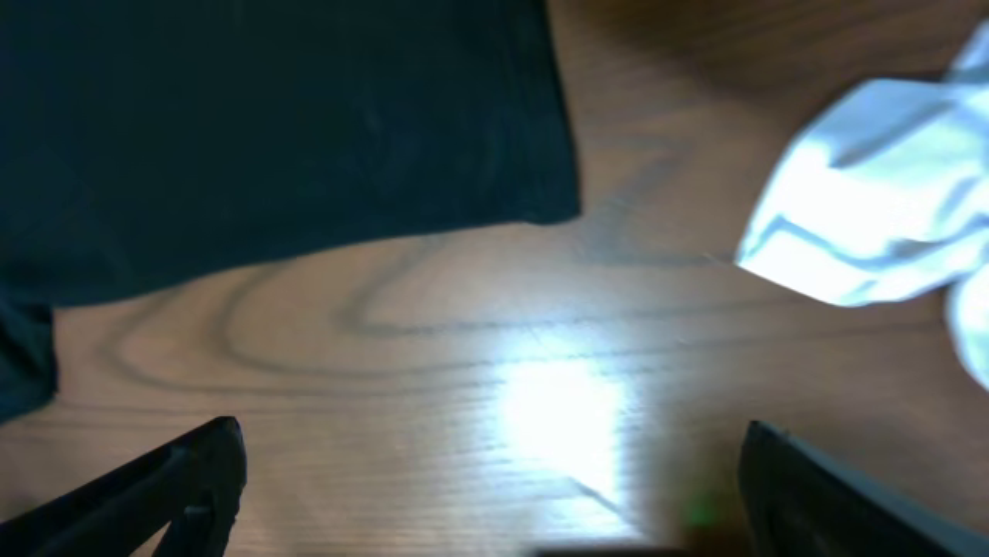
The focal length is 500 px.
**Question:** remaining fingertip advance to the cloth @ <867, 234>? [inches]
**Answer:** 4.4in.

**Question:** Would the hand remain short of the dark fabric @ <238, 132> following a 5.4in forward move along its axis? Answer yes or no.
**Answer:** Yes.

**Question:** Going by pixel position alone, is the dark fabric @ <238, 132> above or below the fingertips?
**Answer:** Above.

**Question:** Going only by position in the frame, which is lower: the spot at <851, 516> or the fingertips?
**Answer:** The spot at <851, 516>.

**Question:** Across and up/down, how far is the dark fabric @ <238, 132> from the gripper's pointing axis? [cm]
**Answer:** Left by 13.8cm; up by 3.0cm.

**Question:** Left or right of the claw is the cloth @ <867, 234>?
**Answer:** Right.

